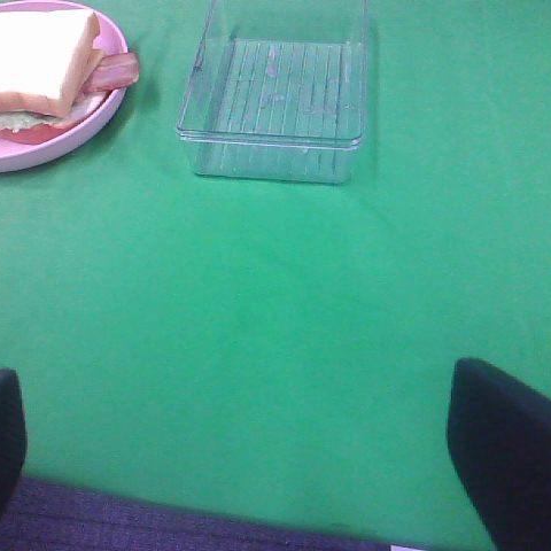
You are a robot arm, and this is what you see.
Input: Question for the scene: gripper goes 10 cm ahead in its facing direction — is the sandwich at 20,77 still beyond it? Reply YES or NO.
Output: YES
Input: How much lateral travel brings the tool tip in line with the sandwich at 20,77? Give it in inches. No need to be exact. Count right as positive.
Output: -6
